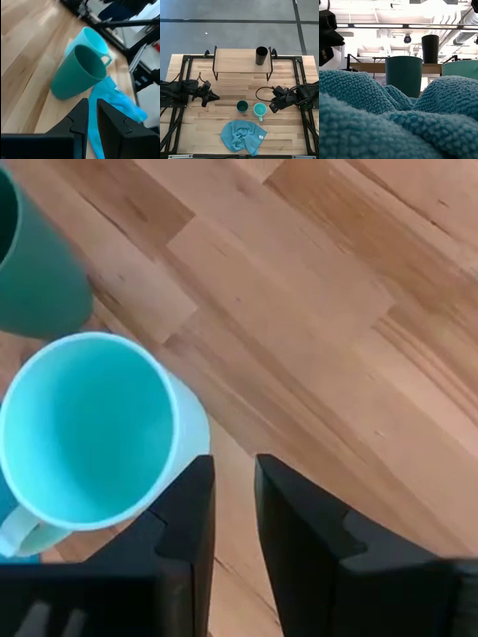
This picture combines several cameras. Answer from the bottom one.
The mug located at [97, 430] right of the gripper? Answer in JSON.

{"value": false}

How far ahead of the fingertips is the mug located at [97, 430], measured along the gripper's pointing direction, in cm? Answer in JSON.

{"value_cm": 14.9}

